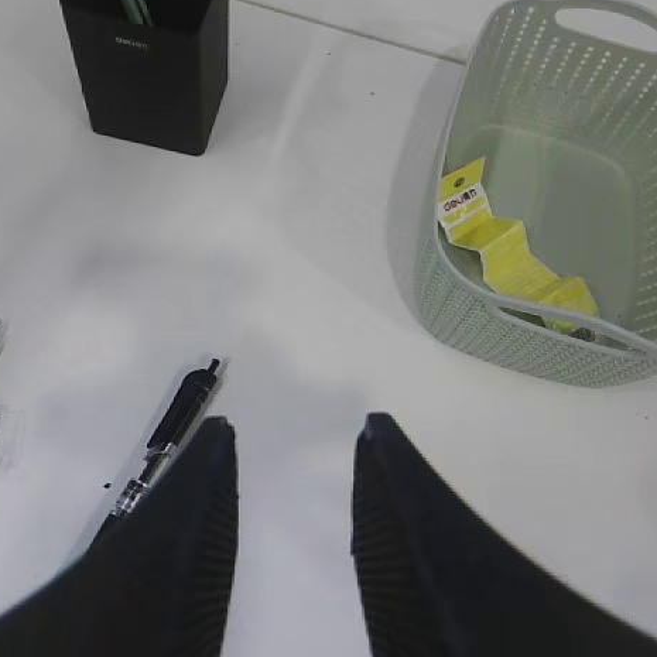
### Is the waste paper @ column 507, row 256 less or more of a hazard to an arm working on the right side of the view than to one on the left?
more

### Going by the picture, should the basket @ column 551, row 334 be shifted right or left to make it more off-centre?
right

